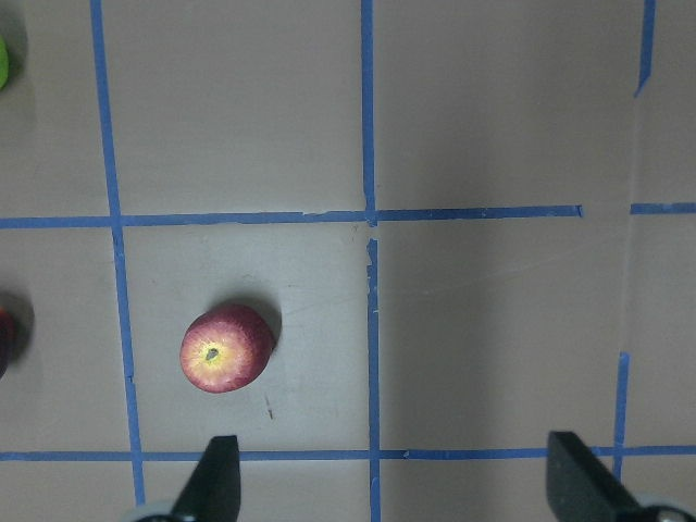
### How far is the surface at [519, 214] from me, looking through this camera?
462mm

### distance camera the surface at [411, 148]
457mm

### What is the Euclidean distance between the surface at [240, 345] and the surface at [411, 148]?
230mm

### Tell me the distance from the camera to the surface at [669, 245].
463mm

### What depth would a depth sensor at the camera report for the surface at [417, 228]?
468mm

